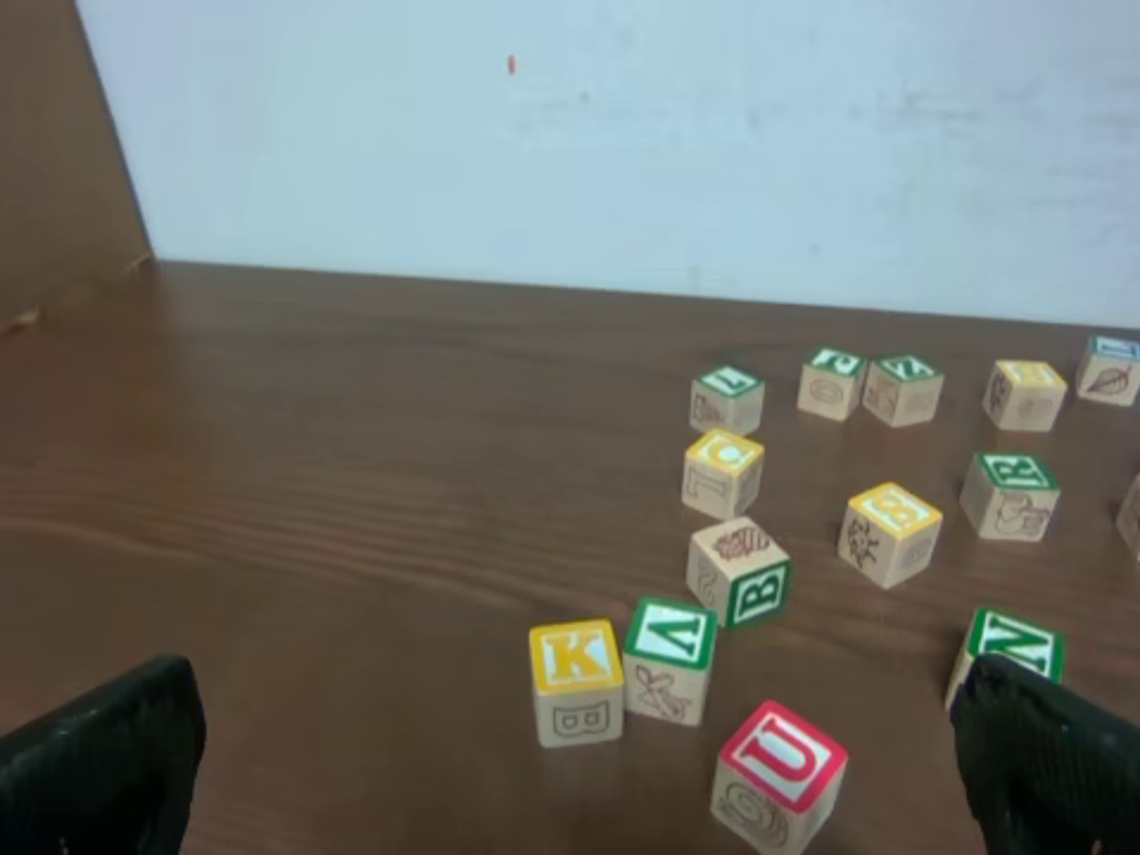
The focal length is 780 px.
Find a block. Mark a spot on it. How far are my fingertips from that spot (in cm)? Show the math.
Where the fingertips would meet: at (565, 701), depth: about 9.5 cm
Block: at (782, 763), depth: about 23.5 cm
Forward = object depth - fingertip depth = 23.5 - 9.5 = 14.0 cm
Right of the fingertips: about 6.5 cm
Down from the fingertips: about 6.9 cm
Distance = sqrt(forward^2 + right^2 + down^2) = sqrt(14.0^2 + 6.5^2 + 6.9^2) = 16.9 cm
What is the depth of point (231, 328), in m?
0.58
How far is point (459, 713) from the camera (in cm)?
28.7
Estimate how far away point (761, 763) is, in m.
0.23
